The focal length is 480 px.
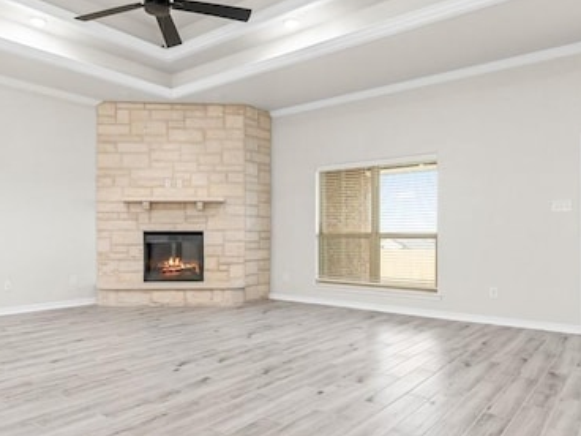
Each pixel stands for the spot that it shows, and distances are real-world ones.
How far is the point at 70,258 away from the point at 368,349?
4.14 m

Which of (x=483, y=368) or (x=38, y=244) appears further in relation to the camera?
(x=38, y=244)

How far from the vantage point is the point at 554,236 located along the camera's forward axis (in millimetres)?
5013

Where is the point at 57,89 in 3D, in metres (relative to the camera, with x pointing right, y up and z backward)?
(-2.96, 1.63, -5.82)

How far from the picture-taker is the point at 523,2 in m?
4.01

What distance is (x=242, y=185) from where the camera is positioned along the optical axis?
655 centimetres

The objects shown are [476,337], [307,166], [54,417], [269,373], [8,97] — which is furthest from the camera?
[307,166]

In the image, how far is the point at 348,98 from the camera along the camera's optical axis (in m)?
6.43

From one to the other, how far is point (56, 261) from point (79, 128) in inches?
70.8

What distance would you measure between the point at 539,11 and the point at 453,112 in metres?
1.56

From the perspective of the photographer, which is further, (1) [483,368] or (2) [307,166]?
(2) [307,166]

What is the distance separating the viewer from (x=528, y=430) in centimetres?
244

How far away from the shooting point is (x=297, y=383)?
308 cm

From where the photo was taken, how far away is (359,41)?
15.2 feet

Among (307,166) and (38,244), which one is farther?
(307,166)

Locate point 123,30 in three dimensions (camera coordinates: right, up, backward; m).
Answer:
(-1.81, 2.01, -5.05)

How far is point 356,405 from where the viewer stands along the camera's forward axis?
2.70m

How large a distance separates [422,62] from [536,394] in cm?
350

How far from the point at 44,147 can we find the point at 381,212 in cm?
444

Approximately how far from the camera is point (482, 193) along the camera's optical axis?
5.46 m

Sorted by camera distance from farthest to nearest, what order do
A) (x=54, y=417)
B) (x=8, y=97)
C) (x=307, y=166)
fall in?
(x=307, y=166)
(x=8, y=97)
(x=54, y=417)

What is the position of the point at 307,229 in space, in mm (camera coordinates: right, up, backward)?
(212, -177, -6846)

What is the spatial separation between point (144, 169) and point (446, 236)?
392cm
